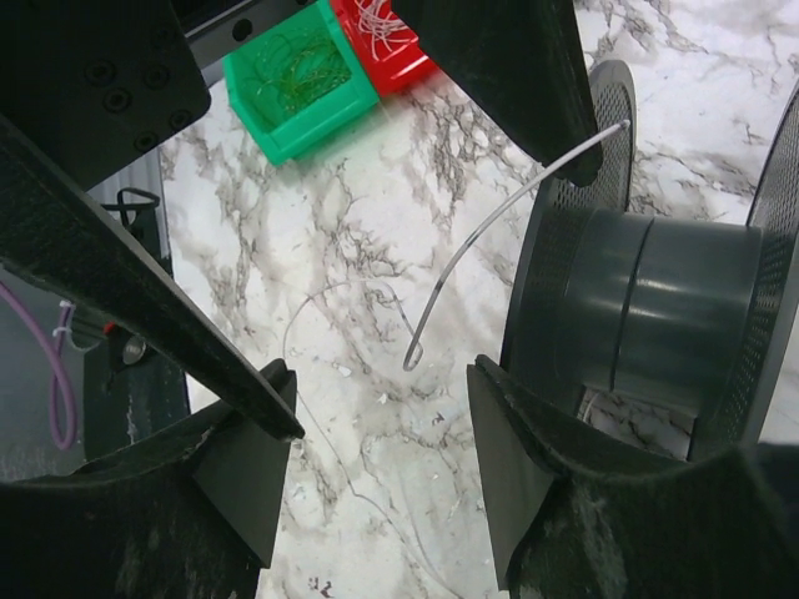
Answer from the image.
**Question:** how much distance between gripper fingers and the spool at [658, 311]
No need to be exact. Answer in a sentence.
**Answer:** The Euclidean distance from the gripper fingertips to the spool at [658, 311] is 0.10 meters.

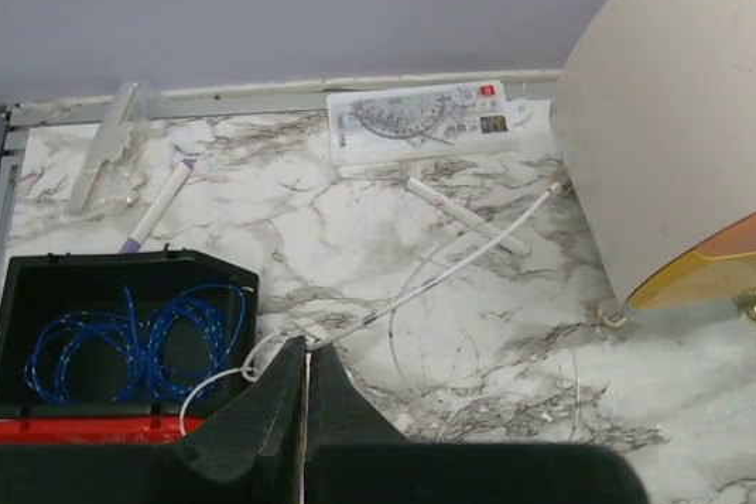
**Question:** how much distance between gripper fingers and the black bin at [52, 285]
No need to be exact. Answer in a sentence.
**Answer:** The Euclidean distance from the gripper fingertips to the black bin at [52, 285] is 0.35 meters.

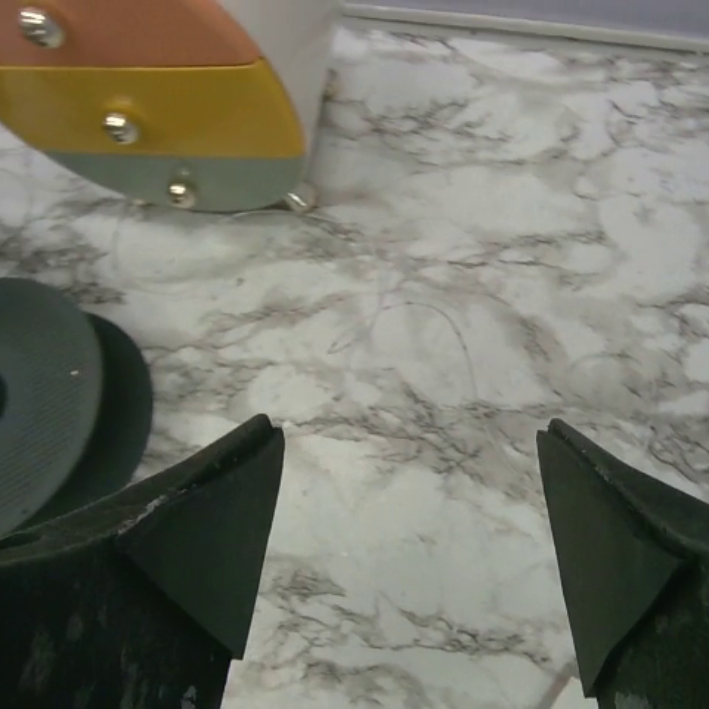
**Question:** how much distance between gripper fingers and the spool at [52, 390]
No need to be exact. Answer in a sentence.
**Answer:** The Euclidean distance from the gripper fingertips to the spool at [52, 390] is 0.36 meters.

